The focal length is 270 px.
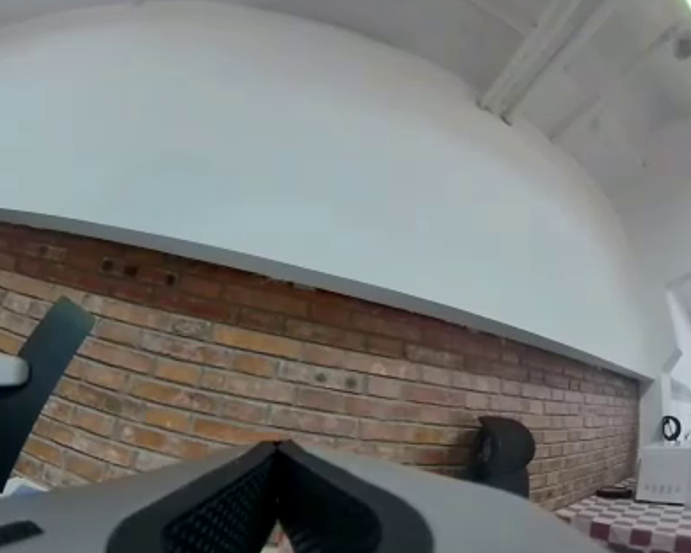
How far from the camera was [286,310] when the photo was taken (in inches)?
27.20

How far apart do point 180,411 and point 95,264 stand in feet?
1.564

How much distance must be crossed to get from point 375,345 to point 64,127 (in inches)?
47.42

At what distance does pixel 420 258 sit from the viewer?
746 millimetres

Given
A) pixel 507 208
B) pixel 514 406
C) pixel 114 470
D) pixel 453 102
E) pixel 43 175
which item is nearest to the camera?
pixel 114 470

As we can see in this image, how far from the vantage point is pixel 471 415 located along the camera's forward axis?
78.2cm

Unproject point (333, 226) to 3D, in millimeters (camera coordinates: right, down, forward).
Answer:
(-29, -126, 682)

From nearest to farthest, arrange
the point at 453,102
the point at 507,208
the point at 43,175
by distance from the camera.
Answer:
the point at 43,175
the point at 507,208
the point at 453,102

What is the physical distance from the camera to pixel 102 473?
34.5 cm

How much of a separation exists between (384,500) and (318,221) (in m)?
0.650

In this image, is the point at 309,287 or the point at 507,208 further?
the point at 507,208

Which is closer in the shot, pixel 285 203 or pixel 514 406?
pixel 285 203

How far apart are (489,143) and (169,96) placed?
4.503 feet

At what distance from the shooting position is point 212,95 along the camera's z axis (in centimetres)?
75.3

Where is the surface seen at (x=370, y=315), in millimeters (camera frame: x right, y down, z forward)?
(73, 111, 777)

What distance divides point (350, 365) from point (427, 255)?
0.367 meters

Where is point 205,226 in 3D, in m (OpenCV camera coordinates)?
(-0.315, -0.123, 0.557)

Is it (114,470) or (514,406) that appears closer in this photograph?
(114,470)

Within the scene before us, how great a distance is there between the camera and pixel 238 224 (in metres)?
0.590

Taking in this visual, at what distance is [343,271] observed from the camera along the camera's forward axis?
64.0 cm

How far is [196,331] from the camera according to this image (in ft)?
1.896

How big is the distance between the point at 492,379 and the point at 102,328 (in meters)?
1.205

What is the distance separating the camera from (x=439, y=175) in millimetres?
947
